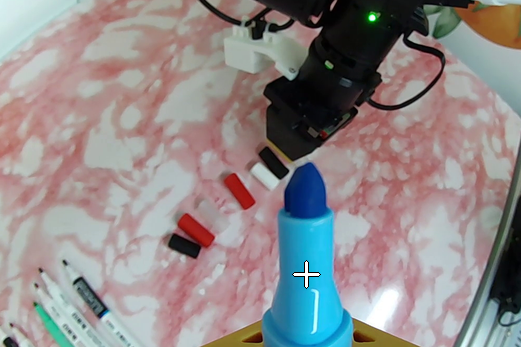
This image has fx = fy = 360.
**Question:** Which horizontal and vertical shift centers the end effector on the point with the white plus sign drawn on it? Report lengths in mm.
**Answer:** right: 4; up: 46

